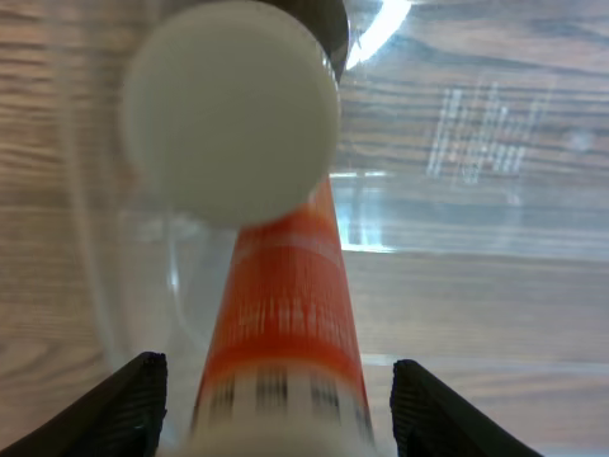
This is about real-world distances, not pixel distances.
Operator: How far is it from the spot at pixel (109, 135) over to the spot at pixel (383, 328)?
Robot: 161 millimetres
Operator: Which sits in front relative to the camera, the spot at pixel (560, 333) or the spot at pixel (404, 238)?
Robot: the spot at pixel (404, 238)
Operator: Is the gap between the camera and the spot at pixel (109, 135) smaller than 80 millimetres?
Robot: no
Operator: The spot at pixel (607, 340) to the spot at pixel (560, 333), how far?
Robot: 27 millimetres
Operator: what depth is the spot at pixel (20, 306) at
Robot: 202 millimetres
